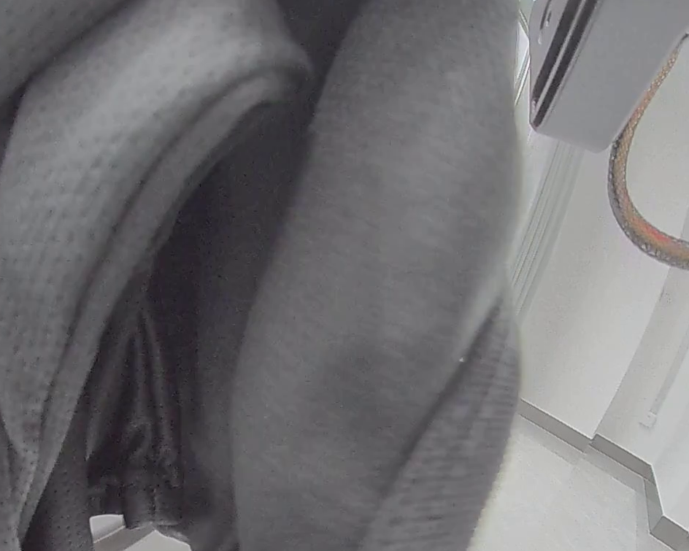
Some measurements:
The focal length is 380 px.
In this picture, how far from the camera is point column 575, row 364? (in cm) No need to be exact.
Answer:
182 centimetres
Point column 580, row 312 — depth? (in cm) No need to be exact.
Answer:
186 centimetres
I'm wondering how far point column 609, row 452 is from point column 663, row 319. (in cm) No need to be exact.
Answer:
83 centimetres
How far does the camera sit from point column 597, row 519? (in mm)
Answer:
1056 millimetres
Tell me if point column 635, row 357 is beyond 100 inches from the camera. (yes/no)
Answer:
No
